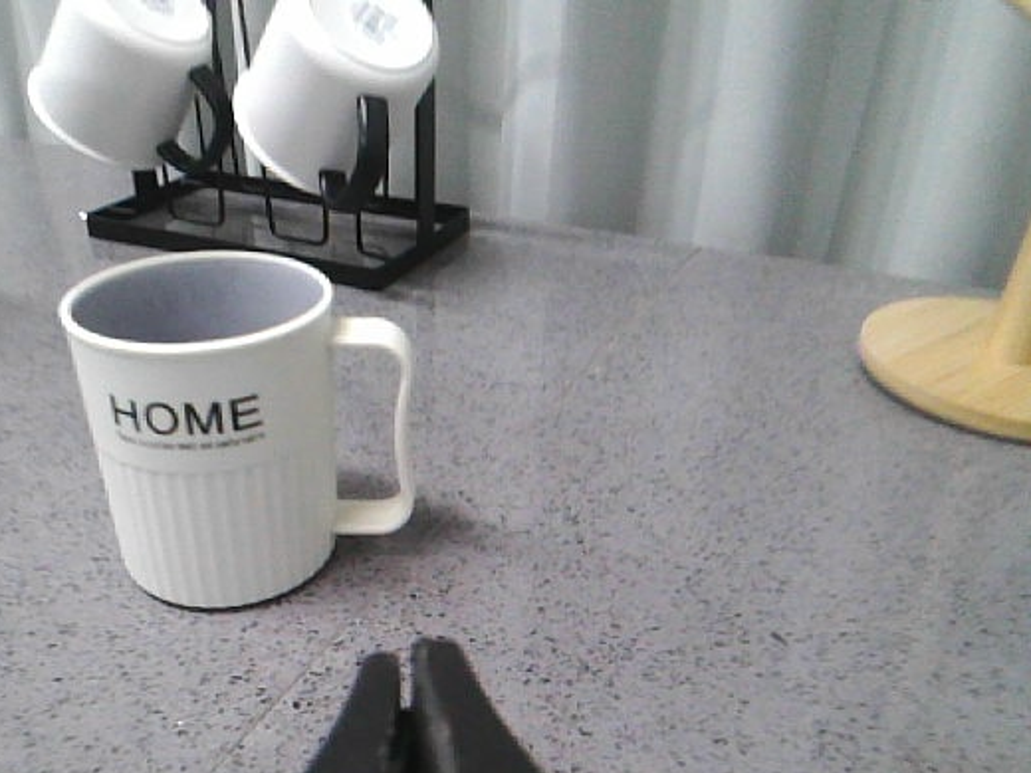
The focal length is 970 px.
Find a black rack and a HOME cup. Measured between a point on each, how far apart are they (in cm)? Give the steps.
Black rack: pixel (357, 252), depth ~ 61.7 cm
HOME cup: pixel (342, 68), depth ~ 47.0 cm
Gap across the image ~ 5.8 cm
Depth gap = 61.7 - 47.0 = 14.7 cm
Distance = sqrt(gap across the image**2 + depth gap**2) = sqrt(5.8**2 + 14.7**2) = 15.8 cm
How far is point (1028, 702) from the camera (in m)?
0.283
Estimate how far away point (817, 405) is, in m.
0.440
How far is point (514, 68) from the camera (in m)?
0.648
